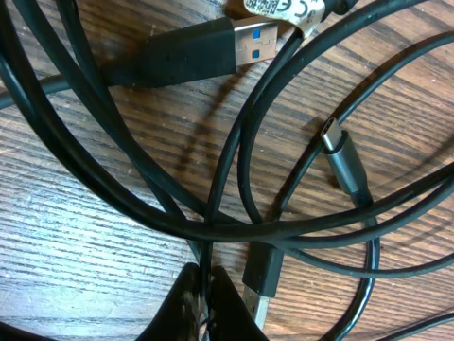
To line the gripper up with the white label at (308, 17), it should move 0.029 meters to the right and 0.073 meters up.
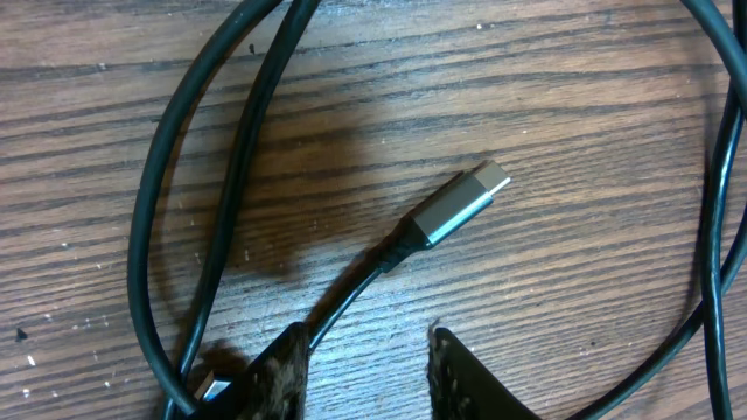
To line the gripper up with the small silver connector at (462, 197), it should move 0.025 meters to the right and 0.030 meters up.
